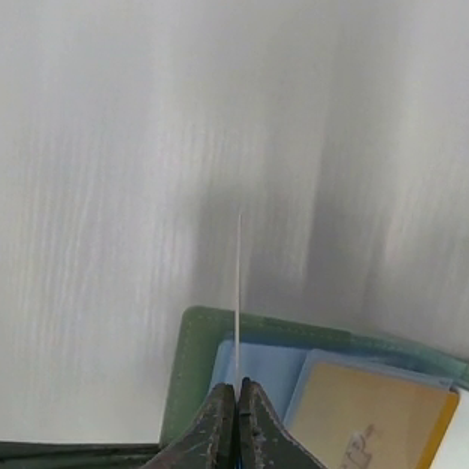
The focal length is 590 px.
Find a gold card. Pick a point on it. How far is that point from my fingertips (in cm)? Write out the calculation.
Where the fingertips would meet: pixel (239, 394), depth ≈ 14.9 cm
Gold card: pixel (372, 426), depth ≈ 21.3 cm
Ahead = object depth - fingertip depth = 21.3 - 14.9 = 6.4 cm
Right of the fingertips ≈ 4.6 cm
Down from the fingertips ≈ 2.0 cm
Total distance = √(ahead² + right² + down²) = √(6.4² + 4.6² + 2.0²) = 8.1 cm
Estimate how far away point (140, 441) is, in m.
0.265
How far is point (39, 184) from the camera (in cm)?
26.0
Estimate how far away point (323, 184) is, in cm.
21.1
